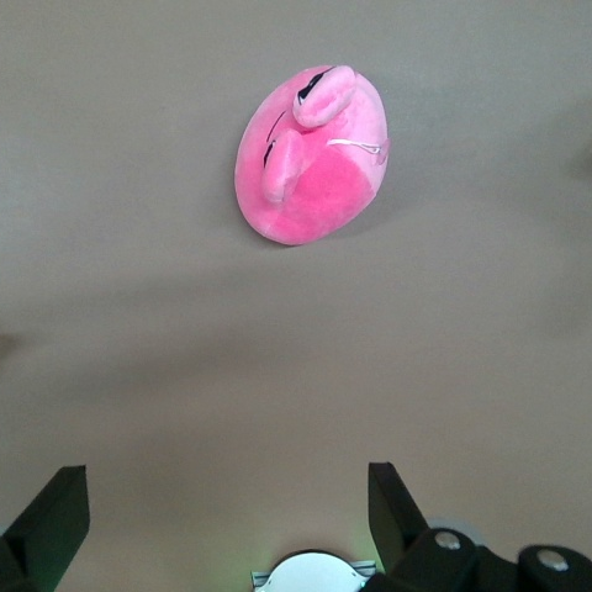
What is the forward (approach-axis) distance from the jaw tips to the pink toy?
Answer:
297 millimetres ahead.
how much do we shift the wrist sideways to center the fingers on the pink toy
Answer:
From here, 62 millimetres right.
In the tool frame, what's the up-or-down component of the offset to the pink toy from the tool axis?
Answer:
Around 153 millimetres up, I think.
